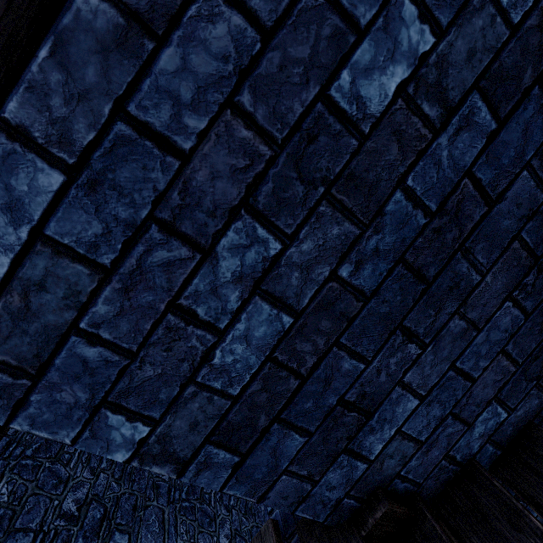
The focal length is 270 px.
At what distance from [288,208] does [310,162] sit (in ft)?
0.49

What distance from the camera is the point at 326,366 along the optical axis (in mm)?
1018

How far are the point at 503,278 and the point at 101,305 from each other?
4.86 ft

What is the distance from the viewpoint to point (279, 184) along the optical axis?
802mm

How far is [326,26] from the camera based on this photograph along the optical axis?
0.72m

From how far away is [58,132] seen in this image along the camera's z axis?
646mm

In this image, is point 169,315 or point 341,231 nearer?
point 169,315

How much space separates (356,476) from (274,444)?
48cm

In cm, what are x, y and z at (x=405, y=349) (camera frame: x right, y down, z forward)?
(54, 31, 109)

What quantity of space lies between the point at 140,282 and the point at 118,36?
594mm

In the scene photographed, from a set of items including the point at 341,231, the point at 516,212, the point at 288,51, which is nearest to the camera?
the point at 288,51

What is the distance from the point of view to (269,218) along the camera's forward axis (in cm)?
82

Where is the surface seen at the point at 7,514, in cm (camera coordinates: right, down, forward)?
(-440, 405, 452)

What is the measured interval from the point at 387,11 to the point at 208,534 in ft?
29.3

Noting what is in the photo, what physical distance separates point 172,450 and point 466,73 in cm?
157

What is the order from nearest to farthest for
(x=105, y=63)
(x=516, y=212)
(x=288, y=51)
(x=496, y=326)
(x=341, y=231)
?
(x=105, y=63)
(x=288, y=51)
(x=341, y=231)
(x=516, y=212)
(x=496, y=326)

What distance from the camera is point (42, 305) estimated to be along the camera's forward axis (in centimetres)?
73

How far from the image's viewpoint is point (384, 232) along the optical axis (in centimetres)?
93

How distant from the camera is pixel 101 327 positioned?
786 millimetres

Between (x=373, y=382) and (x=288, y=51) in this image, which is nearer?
(x=288, y=51)

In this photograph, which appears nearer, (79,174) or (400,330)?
(79,174)

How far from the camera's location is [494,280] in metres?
1.11

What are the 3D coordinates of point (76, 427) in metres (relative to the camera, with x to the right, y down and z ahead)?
(-0.61, 0.49, 0.85)
